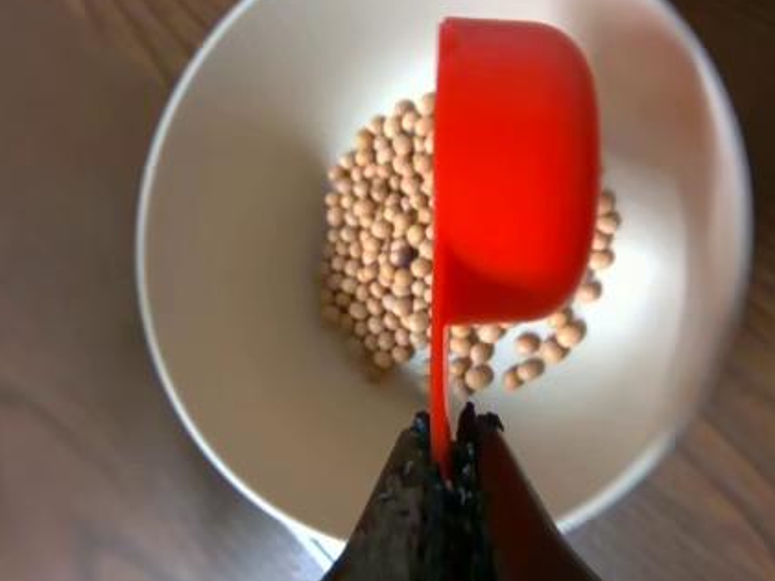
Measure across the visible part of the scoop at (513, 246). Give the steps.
True size ≈ 2.6 cm
Edges: (433, 245), (588, 247)
Size in the image = sqrt((588 - 433)^2 + (247 - 245)^2) = 155 px
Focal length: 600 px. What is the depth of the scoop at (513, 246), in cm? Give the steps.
Distance = focal length * true size / size in the image = 600 * 2.6 / 155 = 10.1 cm
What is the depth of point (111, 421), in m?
0.310
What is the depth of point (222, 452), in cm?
16.8
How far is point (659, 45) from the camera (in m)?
0.138
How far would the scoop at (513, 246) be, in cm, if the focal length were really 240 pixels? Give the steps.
Distance = focal length * true size / size in the image = 240 * 2.6 / 155 = 4.0 cm
